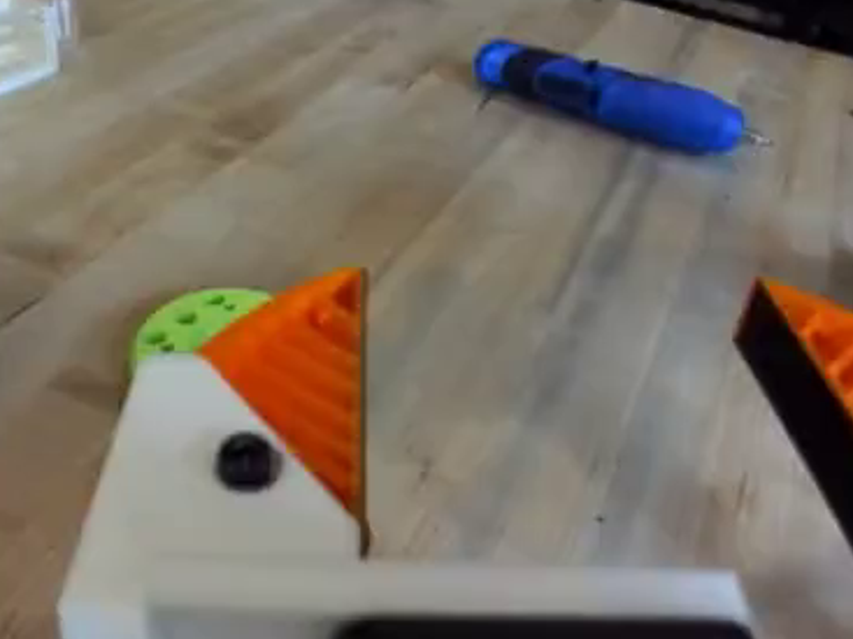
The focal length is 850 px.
Is the width of the blue screwdriver above 29 millimetres?
Answer:
Yes
Can you estimate how long the blue screwdriver is (millimetres)? Reply in plain English.
Answer:
Measured end to end, the blue screwdriver is approximately 243 millimetres.
